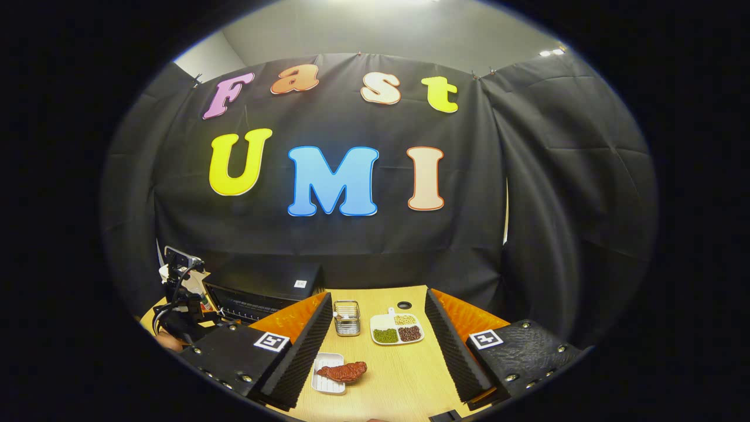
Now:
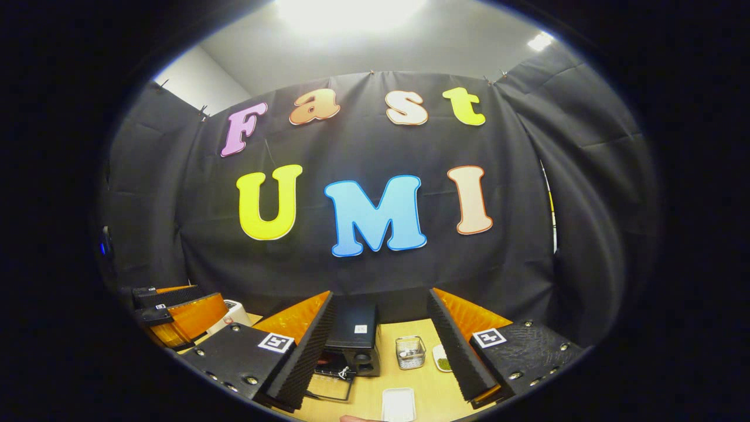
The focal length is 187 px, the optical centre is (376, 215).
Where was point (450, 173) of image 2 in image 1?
[409, 151]
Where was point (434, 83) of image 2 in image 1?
[416, 70]
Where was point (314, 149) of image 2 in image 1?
[286, 117]
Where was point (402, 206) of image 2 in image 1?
[357, 175]
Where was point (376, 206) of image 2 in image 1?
[333, 172]
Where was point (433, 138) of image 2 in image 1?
[401, 118]
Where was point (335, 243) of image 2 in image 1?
[291, 203]
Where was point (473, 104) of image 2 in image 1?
[450, 93]
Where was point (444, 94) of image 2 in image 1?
[423, 80]
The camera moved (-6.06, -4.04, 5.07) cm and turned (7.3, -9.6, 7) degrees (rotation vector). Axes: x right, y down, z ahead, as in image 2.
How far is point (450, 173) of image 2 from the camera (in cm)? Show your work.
Same point in image 1: (409, 151)
Lens distortion: too large to triangulate
Depth ~ 65.2 cm
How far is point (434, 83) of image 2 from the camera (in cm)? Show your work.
Same point in image 1: (416, 70)
Lens distortion: too large to triangulate
Depth ~ 69.2 cm
